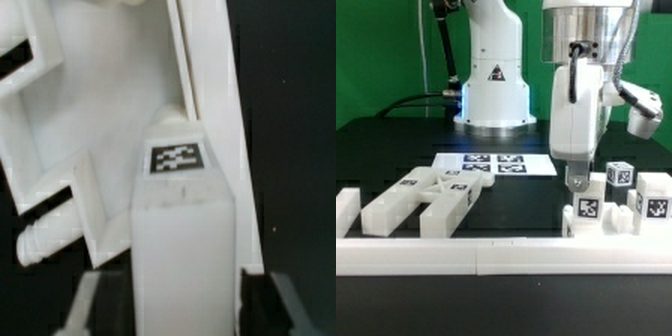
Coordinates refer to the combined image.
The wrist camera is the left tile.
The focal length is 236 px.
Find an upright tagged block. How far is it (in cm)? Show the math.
Position in the image: (183, 232)
Edges: (132, 224), (234, 224)
Apparent size = 234 - 132 = 102 px
Physical size: about 3.0 cm
Depth = focal length * physical size / apparent size = 236 * 3.0 / 102 = 6.9 cm
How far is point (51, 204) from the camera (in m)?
0.16
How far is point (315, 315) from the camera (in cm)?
18.4
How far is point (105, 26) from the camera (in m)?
0.14
